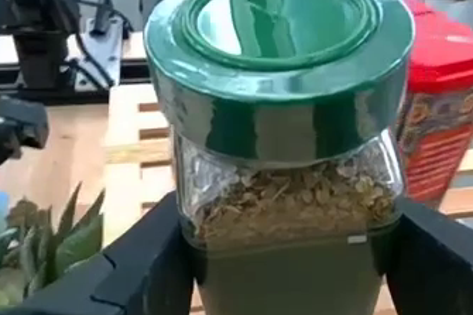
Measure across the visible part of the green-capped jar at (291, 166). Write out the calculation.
Real span ≈ 4.0 cm
Opposite edges: (178, 190), (392, 145)
Span in pixels = sqrt((392 - 178)^2 + (190 - 145)^2) = 219 px
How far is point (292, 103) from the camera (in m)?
0.060
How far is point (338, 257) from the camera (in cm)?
8.6
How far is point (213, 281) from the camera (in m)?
0.088
